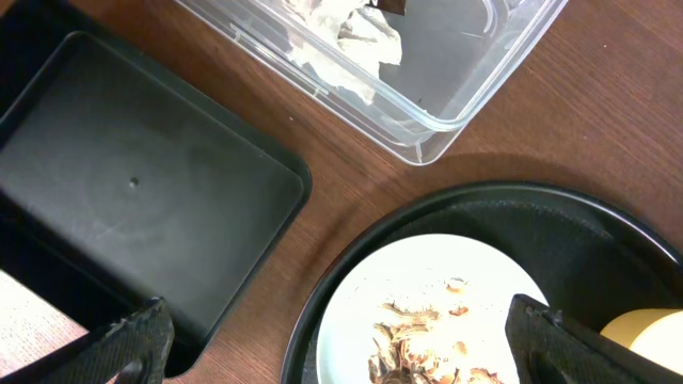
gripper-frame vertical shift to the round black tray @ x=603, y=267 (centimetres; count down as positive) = 11.0
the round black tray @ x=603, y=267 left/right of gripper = right
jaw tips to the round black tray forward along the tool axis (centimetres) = 16.2
